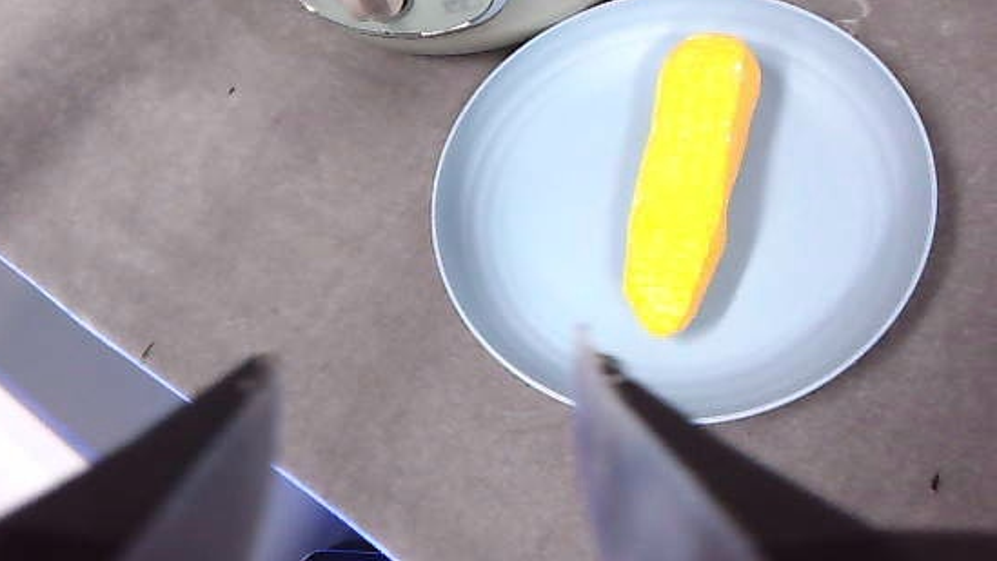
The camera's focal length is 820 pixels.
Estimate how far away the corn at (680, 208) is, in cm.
34.4
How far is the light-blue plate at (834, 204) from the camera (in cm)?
33.1
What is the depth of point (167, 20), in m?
0.526
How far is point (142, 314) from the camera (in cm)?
42.9
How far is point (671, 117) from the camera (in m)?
0.337
